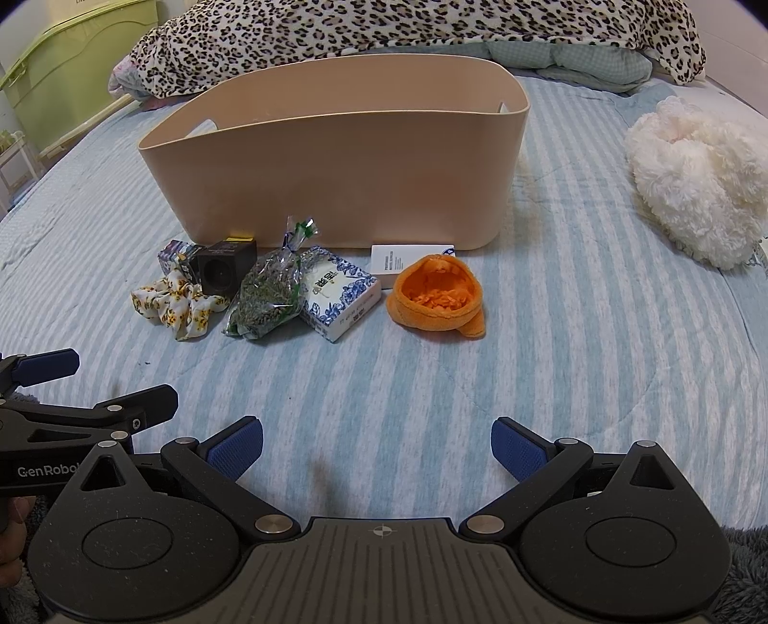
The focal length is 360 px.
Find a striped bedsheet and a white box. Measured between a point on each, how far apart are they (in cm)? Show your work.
Striped bedsheet: at (614, 341), depth ~ 20.5 cm
White box: at (340, 291), depth ~ 22.0 cm
Offset across the image ~ 18.5 cm
Depth offset = 22.0 - 20.5 = 1.5 cm
Distance = sqrt(offset across the image**2 + depth offset**2) = sqrt(18.5**2 + 1.5**2) = 18.6 cm
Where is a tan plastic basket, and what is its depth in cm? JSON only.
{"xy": [388, 148], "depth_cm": 18.8}
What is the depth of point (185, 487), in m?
0.070
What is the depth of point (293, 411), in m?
0.203
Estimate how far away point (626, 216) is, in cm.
27.2
